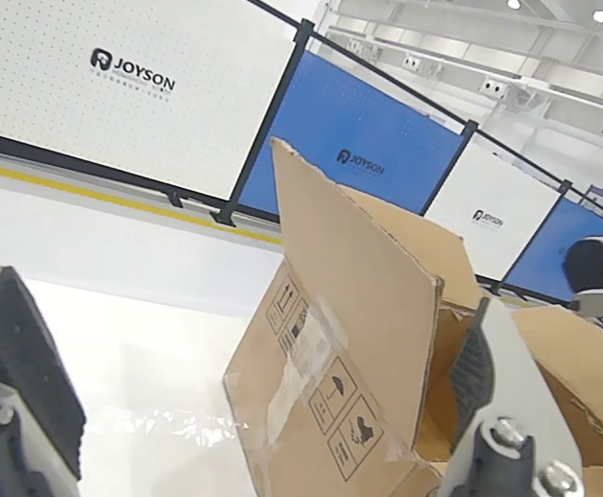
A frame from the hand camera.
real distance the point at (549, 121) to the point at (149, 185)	6.81 m
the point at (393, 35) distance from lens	7.51 m
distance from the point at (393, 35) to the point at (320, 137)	5.60 m
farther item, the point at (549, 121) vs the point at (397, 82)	The point at (549, 121)
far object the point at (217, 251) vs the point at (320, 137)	The point at (320, 137)
